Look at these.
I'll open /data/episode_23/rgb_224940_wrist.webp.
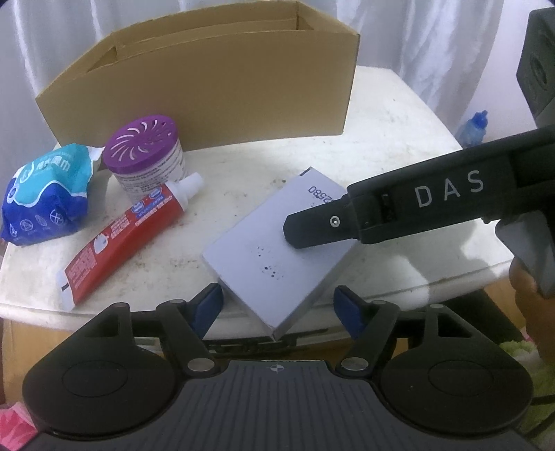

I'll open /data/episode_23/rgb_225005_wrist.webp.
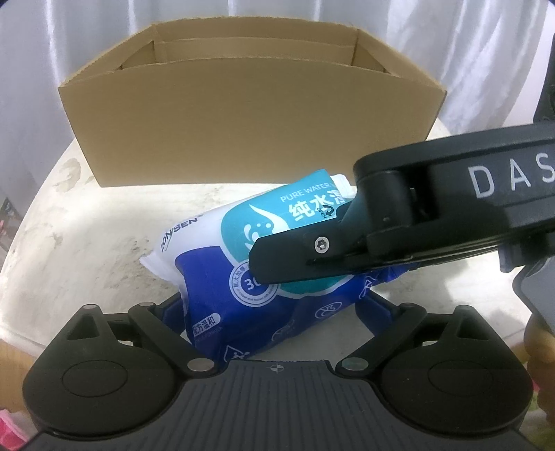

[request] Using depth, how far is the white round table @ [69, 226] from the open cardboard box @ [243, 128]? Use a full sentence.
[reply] The Euclidean distance from the white round table @ [69, 226] to the open cardboard box @ [243, 128] measures 201mm.
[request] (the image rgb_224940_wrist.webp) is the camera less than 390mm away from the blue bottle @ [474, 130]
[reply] No.
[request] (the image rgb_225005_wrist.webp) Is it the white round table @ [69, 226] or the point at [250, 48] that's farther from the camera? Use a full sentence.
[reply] Between the white round table @ [69, 226] and the point at [250, 48], the more distant from the lens is the point at [250, 48].
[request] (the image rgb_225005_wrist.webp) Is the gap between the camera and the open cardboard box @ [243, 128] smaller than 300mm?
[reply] Yes.
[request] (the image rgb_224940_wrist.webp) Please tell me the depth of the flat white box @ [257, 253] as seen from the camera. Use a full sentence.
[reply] The distance from the camera to the flat white box @ [257, 253] is 132mm.
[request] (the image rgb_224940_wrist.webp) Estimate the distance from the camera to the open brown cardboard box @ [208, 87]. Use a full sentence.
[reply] Relative to the camera, the open brown cardboard box @ [208, 87] sits at a depth of 186mm.
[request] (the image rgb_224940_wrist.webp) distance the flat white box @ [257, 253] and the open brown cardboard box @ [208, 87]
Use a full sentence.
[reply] Going straight from the flat white box @ [257, 253] to the open brown cardboard box @ [208, 87] covers 149mm.
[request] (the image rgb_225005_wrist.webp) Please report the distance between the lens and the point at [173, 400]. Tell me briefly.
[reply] The point at [173, 400] appears at a camera distance of 45mm.
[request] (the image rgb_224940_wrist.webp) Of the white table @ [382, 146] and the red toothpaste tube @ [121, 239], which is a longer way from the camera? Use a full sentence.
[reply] Between the red toothpaste tube @ [121, 239] and the white table @ [382, 146], the one that lies farther from the camera is the white table.
